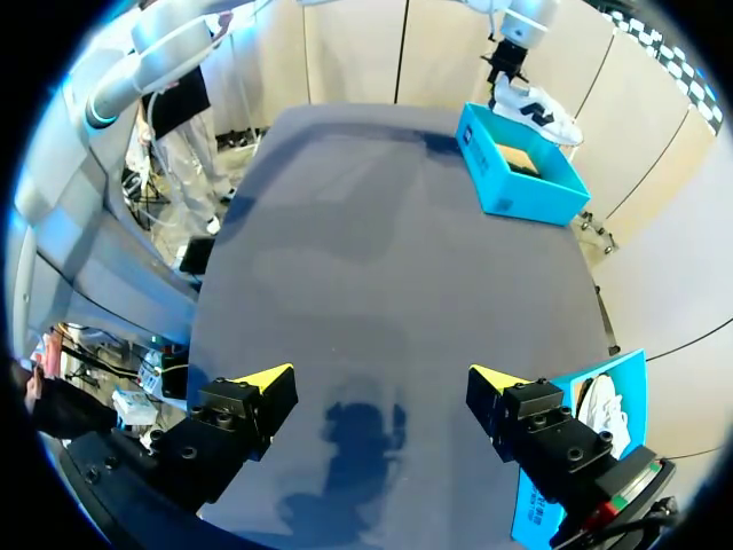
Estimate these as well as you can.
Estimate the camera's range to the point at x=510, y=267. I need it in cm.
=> 48.2 cm.
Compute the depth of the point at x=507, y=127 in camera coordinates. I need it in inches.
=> 24.8 in.
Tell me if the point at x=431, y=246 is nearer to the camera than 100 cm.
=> Yes.
